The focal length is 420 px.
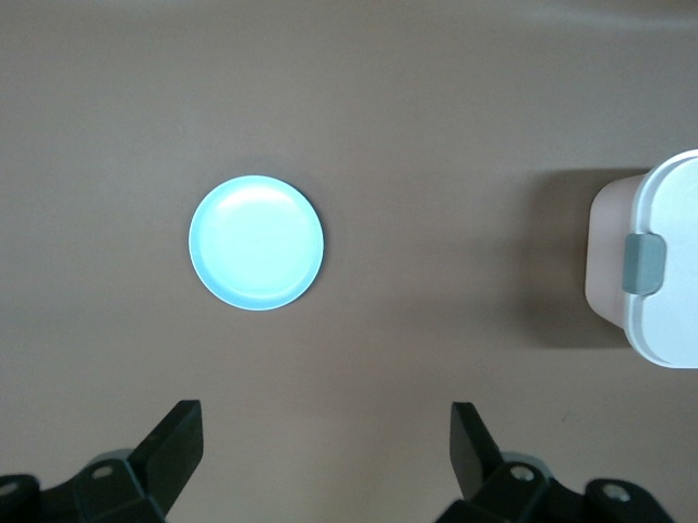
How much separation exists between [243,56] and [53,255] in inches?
15.31

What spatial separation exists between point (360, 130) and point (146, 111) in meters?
0.291

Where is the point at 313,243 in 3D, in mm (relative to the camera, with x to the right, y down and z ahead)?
(-54, -31, 585)

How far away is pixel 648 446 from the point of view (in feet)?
2.093

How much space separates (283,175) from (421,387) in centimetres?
36.5

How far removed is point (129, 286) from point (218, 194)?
0.627 feet

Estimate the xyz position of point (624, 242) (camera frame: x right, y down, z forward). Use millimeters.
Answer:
(300, -26, 462)

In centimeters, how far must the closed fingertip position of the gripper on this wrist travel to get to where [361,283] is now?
44.1

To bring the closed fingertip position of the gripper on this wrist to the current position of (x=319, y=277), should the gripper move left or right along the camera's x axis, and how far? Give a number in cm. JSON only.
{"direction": "left", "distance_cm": 3.7}

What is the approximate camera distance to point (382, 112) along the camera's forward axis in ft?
1.862

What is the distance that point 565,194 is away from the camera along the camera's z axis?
582 mm

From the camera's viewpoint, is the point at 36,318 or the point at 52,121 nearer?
the point at 52,121

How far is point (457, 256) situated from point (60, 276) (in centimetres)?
56.9

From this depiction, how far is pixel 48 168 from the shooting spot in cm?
58.1

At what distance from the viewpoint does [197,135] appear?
0.573 meters

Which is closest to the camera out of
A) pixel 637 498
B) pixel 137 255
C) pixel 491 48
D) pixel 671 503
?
pixel 637 498

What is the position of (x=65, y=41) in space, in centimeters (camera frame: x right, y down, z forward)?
(-38.0, -29.8, 55.6)

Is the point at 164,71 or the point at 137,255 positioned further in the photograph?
the point at 137,255

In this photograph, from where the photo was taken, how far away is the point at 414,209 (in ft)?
1.925

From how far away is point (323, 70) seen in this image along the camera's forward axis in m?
0.560

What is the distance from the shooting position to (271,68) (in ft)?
1.836

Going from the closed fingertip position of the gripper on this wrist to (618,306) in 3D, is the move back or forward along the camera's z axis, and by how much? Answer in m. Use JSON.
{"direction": "forward", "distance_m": 0.321}

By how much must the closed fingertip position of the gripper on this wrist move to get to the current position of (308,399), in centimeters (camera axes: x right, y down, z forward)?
(-5.6, 13.6, 46.5)

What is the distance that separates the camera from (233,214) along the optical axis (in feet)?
1.911

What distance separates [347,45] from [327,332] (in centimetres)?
39.4

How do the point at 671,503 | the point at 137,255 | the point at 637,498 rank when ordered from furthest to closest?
the point at 671,503
the point at 137,255
the point at 637,498

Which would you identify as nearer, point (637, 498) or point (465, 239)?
point (637, 498)
